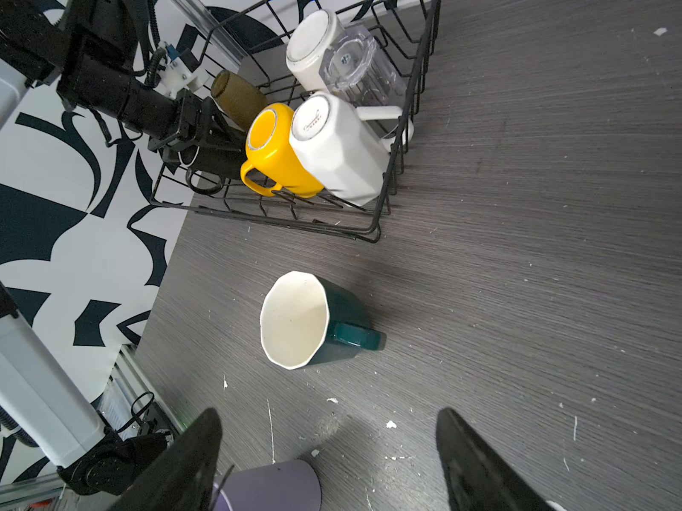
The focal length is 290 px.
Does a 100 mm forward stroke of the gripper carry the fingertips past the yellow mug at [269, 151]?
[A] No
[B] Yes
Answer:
A
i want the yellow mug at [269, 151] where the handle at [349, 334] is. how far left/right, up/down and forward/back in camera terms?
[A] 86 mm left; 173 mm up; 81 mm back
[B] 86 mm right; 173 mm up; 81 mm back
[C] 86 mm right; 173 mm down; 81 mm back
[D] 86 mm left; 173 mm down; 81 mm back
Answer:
C
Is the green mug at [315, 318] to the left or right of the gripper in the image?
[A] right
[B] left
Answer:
B
